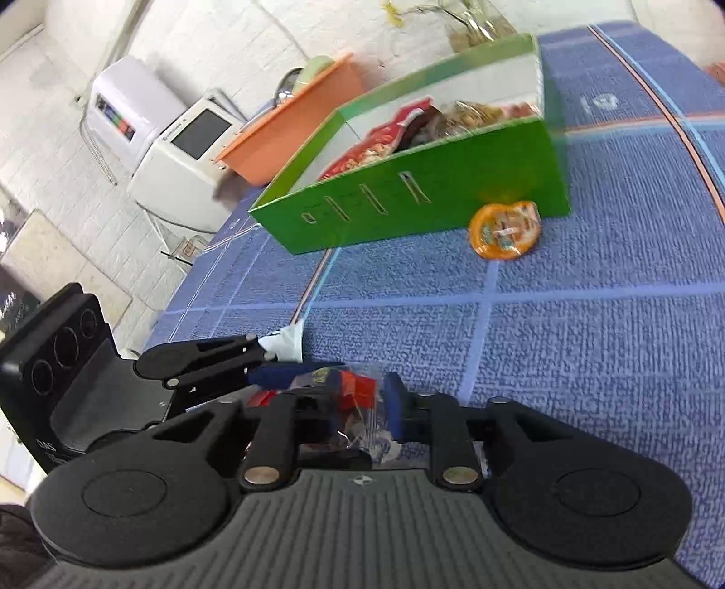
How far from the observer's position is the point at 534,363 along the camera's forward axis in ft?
0.46

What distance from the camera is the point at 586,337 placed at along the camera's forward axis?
0.13 metres

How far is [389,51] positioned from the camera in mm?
546

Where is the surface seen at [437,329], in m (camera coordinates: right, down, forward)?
(0.040, 0.019, 0.187)

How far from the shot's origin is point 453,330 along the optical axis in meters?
0.18

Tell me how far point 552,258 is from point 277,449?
168 mm

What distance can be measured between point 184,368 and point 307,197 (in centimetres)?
15.8

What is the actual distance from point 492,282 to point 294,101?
435mm

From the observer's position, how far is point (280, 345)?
235 mm

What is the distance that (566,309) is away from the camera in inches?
5.69

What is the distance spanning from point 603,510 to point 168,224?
121.9cm

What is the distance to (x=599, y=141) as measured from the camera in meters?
0.19

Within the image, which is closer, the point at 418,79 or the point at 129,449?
the point at 129,449

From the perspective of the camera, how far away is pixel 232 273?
1.466 ft

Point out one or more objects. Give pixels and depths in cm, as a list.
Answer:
- orange basin (294, 118): 47.6 cm
- white appliance (181, 149): 69.5 cm

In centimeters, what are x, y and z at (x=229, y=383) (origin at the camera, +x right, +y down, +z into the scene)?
(-8.1, 5.3, 18.7)

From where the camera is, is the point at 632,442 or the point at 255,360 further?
the point at 255,360

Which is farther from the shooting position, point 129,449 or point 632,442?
point 632,442
